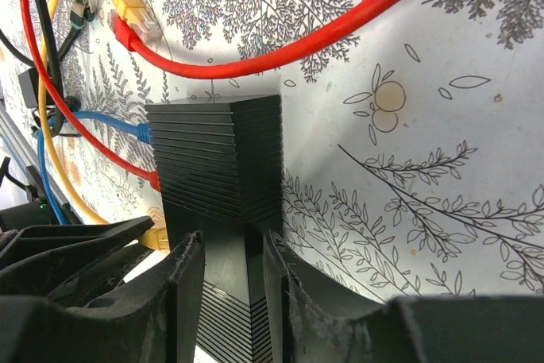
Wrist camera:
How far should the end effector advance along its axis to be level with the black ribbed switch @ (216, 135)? 0.9 inches
